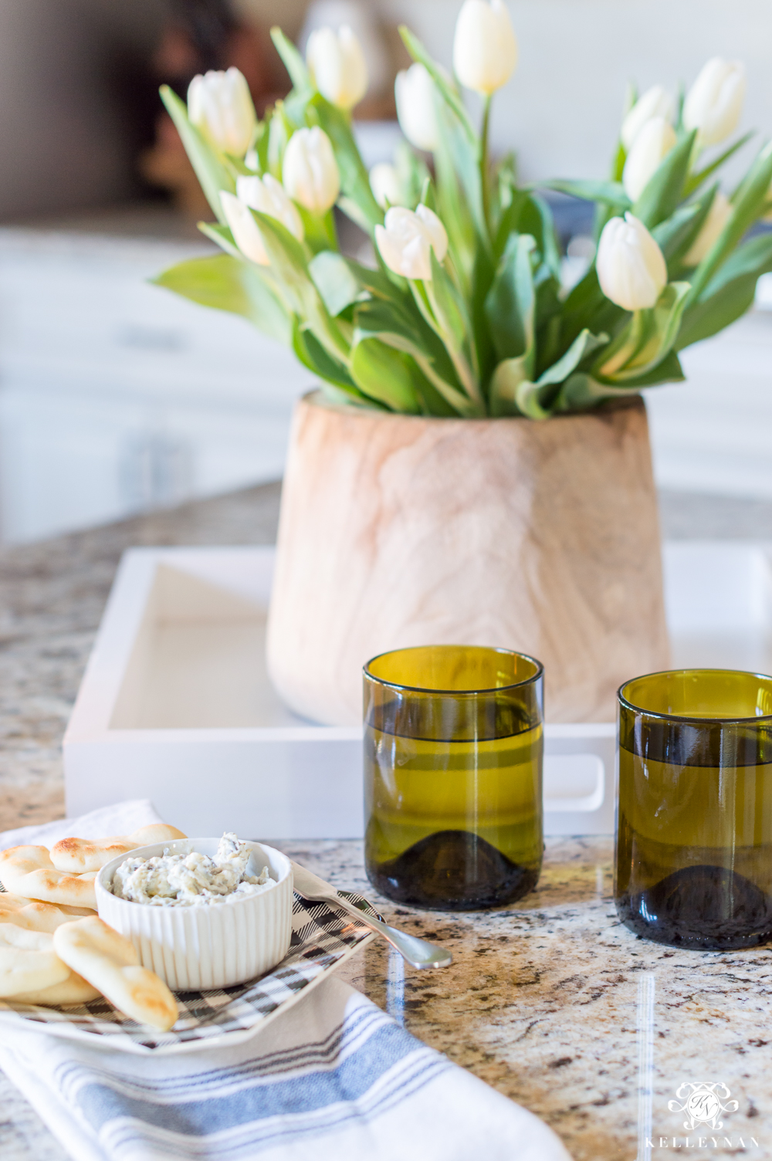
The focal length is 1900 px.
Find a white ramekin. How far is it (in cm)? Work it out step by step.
Position in the image: (204, 926)
Edge pixels: (100, 917), (290, 926)
Size in the image = sqrt((290 - 100)^2 + (926 - 917)^2) = 190 px
Real size ≈ 6.9 cm
Distance from the camera = focal length * real size / size in the image = 1900 * 6.9 / 190 = 69.0 cm
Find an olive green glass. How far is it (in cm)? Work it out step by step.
Position in the image: (453, 776)
Edge pixels: (453, 645), (453, 910)
Size in the image = 910 - 645 = 265 px
Real size ≈ 11.1 cm
Distance from the camera = focal length * real size / size in the image = 1900 * 11.1 / 265 = 79.6 cm
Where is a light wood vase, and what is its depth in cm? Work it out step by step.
Position in the image: (465, 553)
Edge pixels: (278, 553), (657, 550)
Size in the image = sqrt((657 - 278)^2 + (553 - 550)^2) = 379 px
Real size ≈ 18.5 cm
Distance from the camera = focal length * real size / size in the image = 1900 * 18.5 / 379 = 92.7 cm
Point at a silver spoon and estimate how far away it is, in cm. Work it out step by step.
Position in the image: (389, 933)
Edge pixels: (292, 873), (446, 966)
Size in the image = sqrt((446 - 292)^2 + (966 - 873)^2) = 180 px
Real size ≈ 7.0 cm
Distance from the camera = focal length * real size / size in the image = 1900 * 7.0 / 180 = 73.9 cm
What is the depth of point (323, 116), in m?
0.954
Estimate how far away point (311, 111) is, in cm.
95.3
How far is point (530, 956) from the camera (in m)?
0.768
